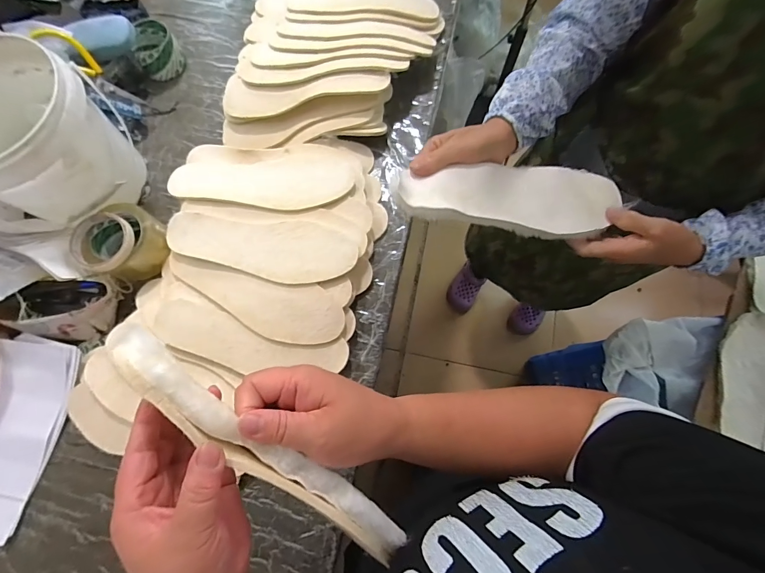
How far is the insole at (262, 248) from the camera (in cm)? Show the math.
Edges: (166, 240), (359, 256)
Actual span ≈ 28.1 cm
Span in pixels = √((359 − 166)² + (256 − 240)²) = 194 px
Focal length ≈ 370 px
Distance from the camera = focal length × actual span ÷ span in pixels = 370 × 28.1 ÷ 194 = 53.6 cm
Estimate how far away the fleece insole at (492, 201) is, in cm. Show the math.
Edges: (393, 194), (622, 204)
Actual span ≈ 25.1 cm
Span in pixels = √((622 − 393)² + (204 − 194)²) = 229 px
Distance from the camera = focal length × actual span ÷ span in pixels = 370 × 25.1 ÷ 229 = 40.6 cm
